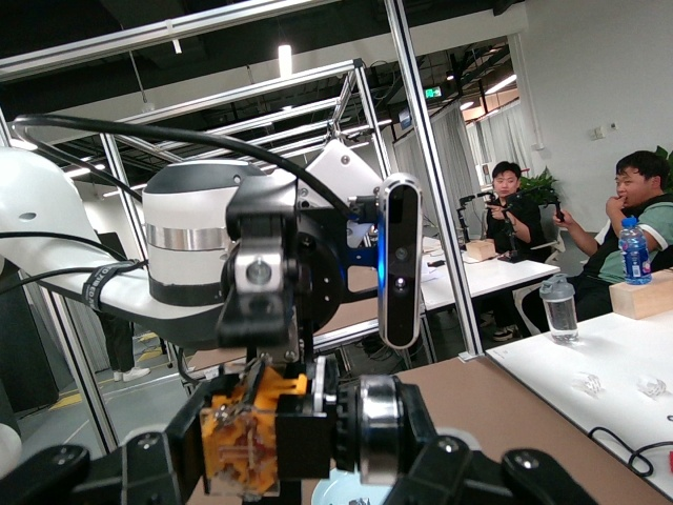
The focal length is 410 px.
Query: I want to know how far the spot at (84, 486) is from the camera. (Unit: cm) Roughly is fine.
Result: 10 centimetres
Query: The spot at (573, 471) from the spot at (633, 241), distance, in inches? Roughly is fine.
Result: 32 inches
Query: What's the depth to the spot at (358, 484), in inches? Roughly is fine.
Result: 33 inches
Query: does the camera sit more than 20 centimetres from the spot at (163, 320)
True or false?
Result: True
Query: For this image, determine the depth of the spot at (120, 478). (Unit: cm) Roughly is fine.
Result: 10 centimetres
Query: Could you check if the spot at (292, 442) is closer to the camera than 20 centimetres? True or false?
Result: True
